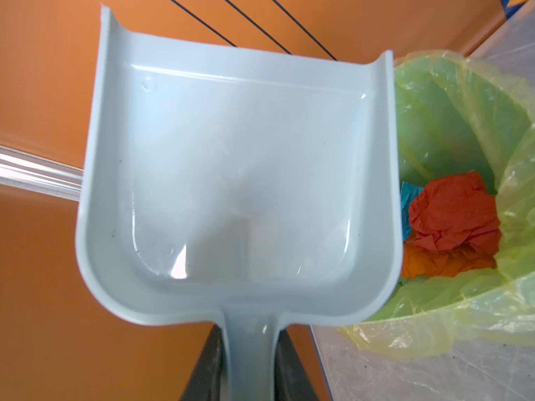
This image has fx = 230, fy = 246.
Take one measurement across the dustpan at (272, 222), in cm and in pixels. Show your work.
Physical span ≈ 12.5 cm
Edge pixels: (80, 200), (401, 237)
Span in the image = √((401 − 80)² + (237 − 200)²) = 323 px
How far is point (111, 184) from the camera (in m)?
0.099
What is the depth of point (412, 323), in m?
0.178
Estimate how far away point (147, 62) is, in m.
0.108
